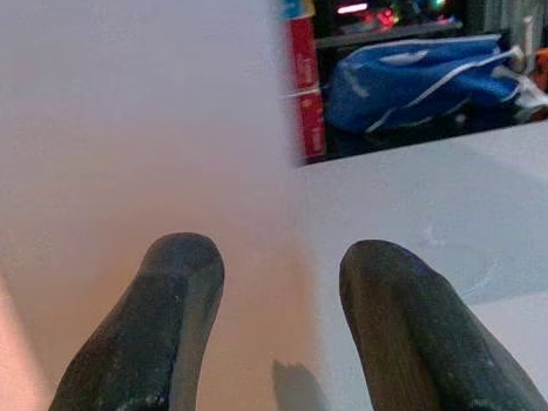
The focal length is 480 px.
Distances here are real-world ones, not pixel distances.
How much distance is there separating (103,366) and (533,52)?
94.7 cm

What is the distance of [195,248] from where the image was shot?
3.58 inches

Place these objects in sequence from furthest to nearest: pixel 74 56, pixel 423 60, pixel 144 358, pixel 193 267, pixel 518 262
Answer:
pixel 423 60 → pixel 518 262 → pixel 74 56 → pixel 193 267 → pixel 144 358

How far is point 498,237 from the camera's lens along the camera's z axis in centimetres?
41.3

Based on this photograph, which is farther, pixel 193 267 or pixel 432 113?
pixel 432 113

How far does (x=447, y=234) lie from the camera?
17.01 inches

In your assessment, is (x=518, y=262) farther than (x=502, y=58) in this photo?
No

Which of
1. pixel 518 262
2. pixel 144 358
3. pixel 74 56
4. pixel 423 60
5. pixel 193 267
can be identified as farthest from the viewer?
pixel 423 60

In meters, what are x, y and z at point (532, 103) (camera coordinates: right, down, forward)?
(0.402, -0.158, 0.774)

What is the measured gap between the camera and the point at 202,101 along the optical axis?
0.11 metres

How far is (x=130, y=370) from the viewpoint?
0.196 feet

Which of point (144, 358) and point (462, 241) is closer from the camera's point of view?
point (144, 358)

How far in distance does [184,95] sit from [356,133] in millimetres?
716

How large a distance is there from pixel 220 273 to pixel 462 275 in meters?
0.32

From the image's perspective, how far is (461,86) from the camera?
75.1 centimetres

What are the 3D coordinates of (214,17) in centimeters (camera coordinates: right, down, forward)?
(-1.3, -4.2, 10.7)

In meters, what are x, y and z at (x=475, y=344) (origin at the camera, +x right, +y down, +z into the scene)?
(0.027, 0.018, 0.065)

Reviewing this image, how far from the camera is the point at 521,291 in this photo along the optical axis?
0.34 metres

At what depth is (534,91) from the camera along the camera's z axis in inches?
30.62

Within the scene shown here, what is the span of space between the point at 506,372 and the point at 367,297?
3.1 centimetres

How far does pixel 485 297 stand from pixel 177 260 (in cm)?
30.7

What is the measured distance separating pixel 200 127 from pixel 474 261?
1.072ft

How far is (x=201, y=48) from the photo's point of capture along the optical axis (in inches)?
4.30
